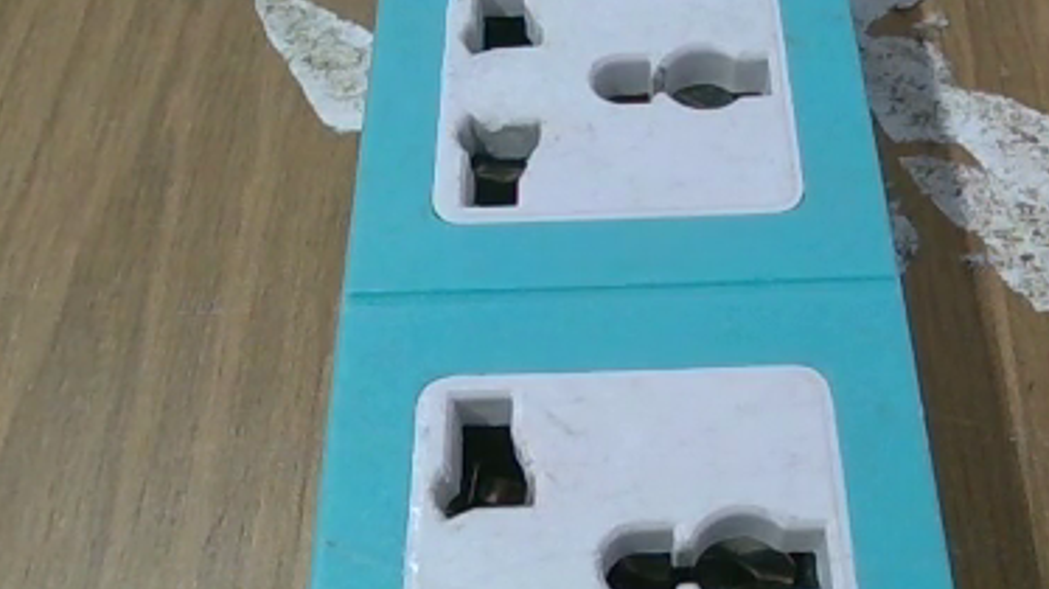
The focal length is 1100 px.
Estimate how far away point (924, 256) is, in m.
0.132
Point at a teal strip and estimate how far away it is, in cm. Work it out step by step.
Position in the image: (640, 363)
Edge pixels: (332, 388), (918, 388)
Span in pixels = 918 - 332 = 586 px
Actual span ~ 4.8 cm
Distance from the camera = focal length * actual span / span in pixels = 1100 * 4.8 / 586 = 9.0 cm
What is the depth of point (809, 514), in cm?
8.4
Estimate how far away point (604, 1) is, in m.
0.112
